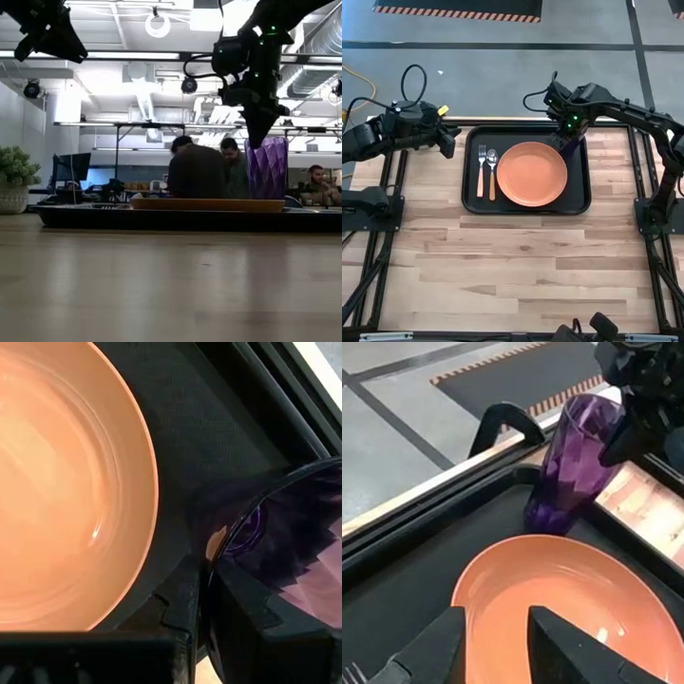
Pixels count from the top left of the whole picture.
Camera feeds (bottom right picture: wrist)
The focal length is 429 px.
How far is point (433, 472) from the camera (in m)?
1.891
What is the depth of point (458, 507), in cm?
52.0
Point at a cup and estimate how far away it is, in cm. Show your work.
Location: (577, 461)
Opposite edges: (544, 456), (610, 481)
Size in the image = sqrt((610 - 544)**2 + (481 - 456)**2) = 71 px
True size ~ 7.8 cm
Distance from the camera = focal length * true size / size in the image = 429 * 7.8 / 71 = 47.1 cm
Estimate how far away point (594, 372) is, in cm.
290.8
